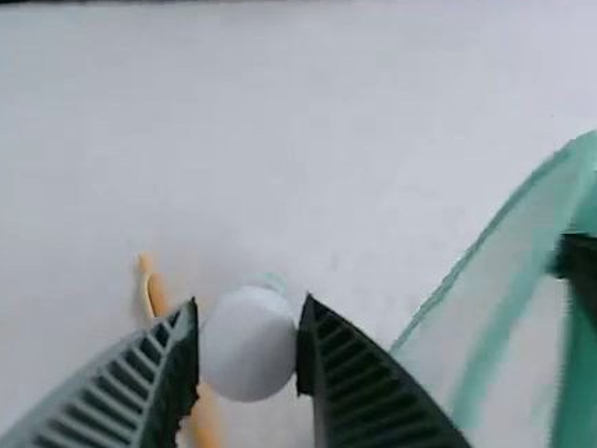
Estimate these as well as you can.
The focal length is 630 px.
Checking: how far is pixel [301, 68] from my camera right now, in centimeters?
It's 46.4 cm away.

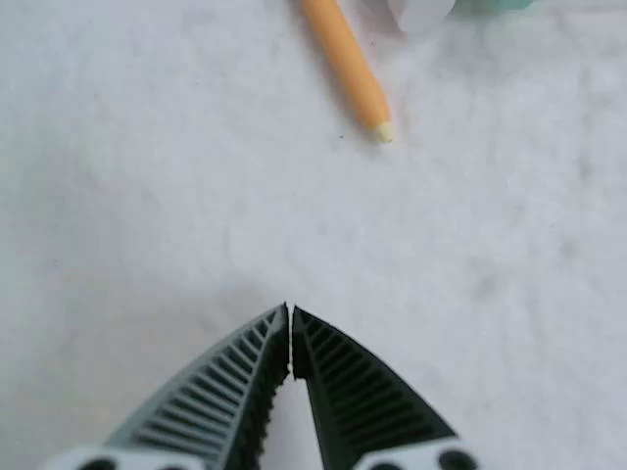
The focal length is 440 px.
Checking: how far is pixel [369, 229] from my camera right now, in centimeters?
It's 17.7 cm away.

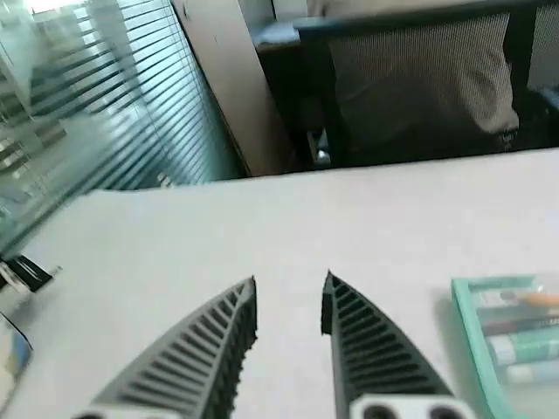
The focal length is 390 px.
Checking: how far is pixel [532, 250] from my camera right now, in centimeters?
It's 33.7 cm away.

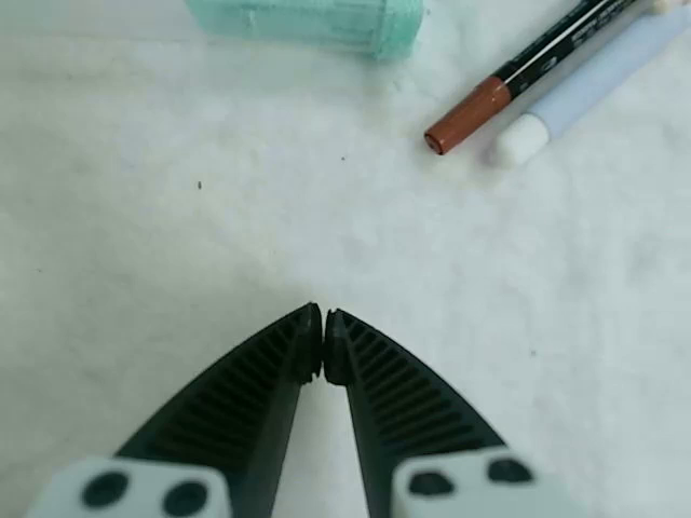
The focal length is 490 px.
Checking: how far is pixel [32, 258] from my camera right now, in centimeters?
It's 16.7 cm away.

